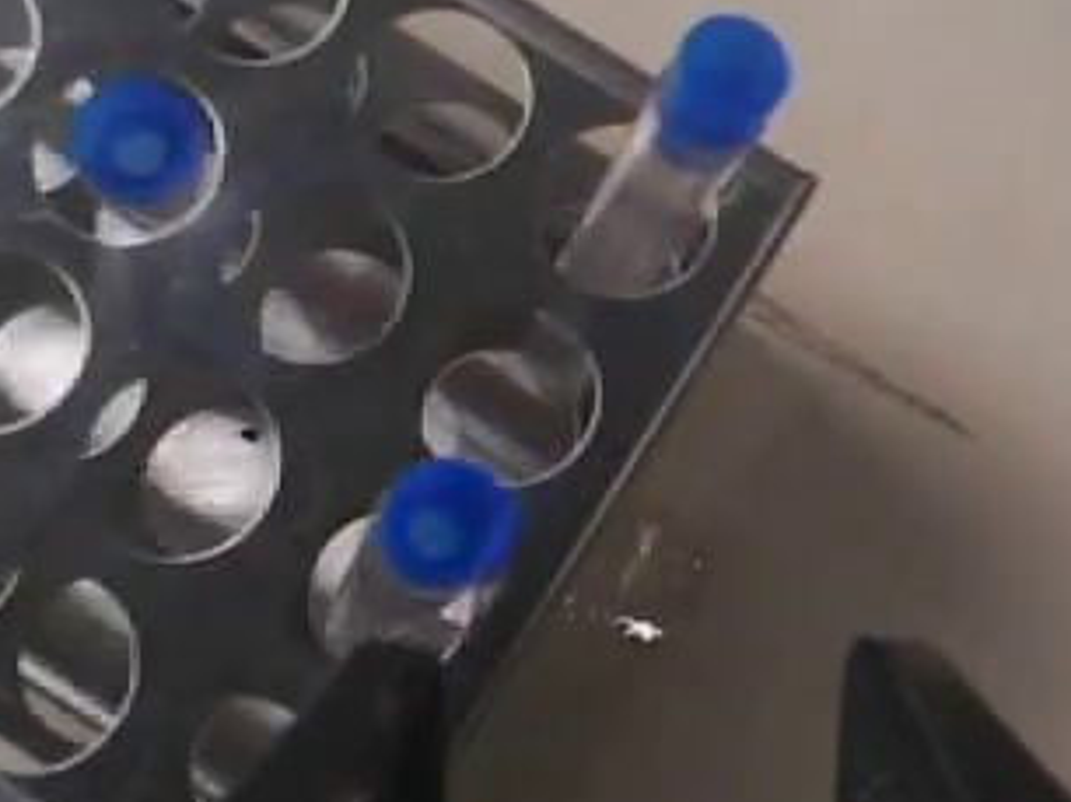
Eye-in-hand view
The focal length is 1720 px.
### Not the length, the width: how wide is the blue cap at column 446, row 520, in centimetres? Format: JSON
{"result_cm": 1.2}

